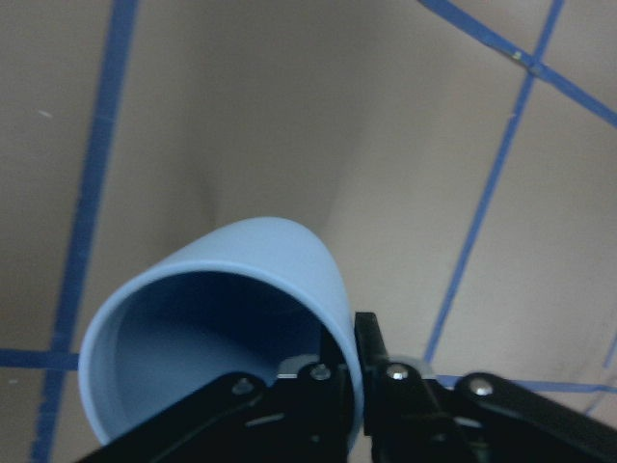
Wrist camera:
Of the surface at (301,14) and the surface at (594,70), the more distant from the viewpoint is the surface at (594,70).
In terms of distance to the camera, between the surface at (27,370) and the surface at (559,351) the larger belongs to the surface at (559,351).
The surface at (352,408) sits 12.3 cm from the camera.
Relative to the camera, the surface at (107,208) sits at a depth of 21.5 cm.
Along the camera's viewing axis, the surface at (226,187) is 23.7 cm out.
